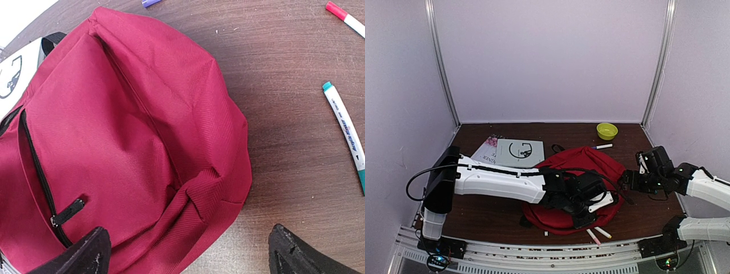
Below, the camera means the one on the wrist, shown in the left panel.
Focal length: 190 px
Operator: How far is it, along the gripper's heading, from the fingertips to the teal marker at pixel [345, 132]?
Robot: 0.069 m.
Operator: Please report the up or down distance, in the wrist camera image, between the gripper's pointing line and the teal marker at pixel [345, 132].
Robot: 0.033 m up.
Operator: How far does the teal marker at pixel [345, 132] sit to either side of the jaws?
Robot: 0.152 m right.
